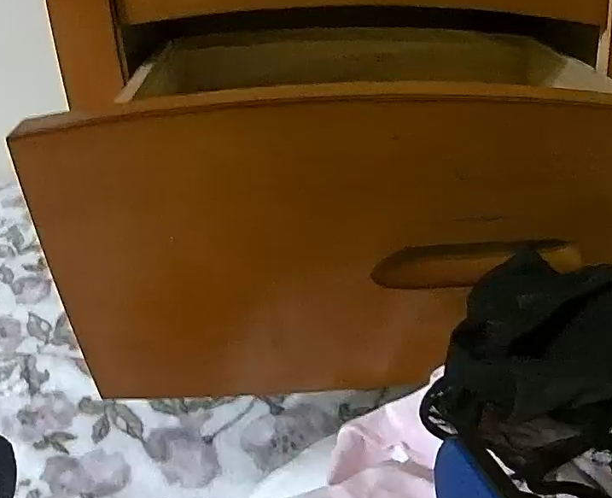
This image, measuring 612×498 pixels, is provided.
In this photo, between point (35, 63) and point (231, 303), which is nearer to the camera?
point (231, 303)

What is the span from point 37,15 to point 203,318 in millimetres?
664

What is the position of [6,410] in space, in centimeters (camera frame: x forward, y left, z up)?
(37.4, 25.0, -13.5)

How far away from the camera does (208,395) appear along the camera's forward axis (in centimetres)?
24.9

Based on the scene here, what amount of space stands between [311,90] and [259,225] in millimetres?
54

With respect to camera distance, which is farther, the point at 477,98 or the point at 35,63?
the point at 35,63

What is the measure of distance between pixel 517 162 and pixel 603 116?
0.044m

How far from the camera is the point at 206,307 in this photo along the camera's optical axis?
8.58 inches

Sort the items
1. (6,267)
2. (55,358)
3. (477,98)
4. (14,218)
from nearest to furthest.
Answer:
1. (477,98)
2. (55,358)
3. (6,267)
4. (14,218)

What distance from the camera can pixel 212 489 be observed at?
1.071 feet

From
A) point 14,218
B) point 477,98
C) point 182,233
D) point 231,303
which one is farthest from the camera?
point 14,218

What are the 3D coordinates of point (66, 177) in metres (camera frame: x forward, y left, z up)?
(0.178, 0.087, 0.028)

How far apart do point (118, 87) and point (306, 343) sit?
0.765 ft

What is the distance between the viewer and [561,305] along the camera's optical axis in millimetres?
181

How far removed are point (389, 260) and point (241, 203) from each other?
2.54 inches

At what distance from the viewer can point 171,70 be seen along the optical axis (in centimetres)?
41.9

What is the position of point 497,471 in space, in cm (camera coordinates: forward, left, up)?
(9.1, -3.9, -4.2)

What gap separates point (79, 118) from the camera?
170 mm

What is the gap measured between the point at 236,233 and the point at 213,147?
0.036m

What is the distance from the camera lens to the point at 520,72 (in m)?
0.472

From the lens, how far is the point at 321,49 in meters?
0.454

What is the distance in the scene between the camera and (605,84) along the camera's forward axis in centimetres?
34.7

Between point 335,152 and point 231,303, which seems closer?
point 335,152
